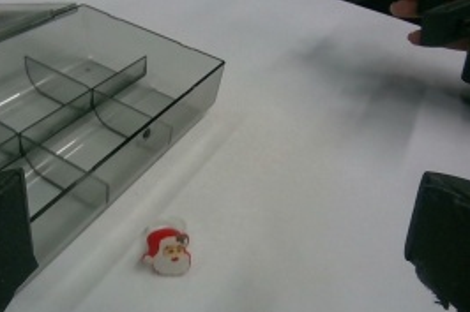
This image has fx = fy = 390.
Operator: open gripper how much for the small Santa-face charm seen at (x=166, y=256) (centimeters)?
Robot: around 1.8 centimeters
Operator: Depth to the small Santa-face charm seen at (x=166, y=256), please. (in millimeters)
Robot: around 179 millimeters
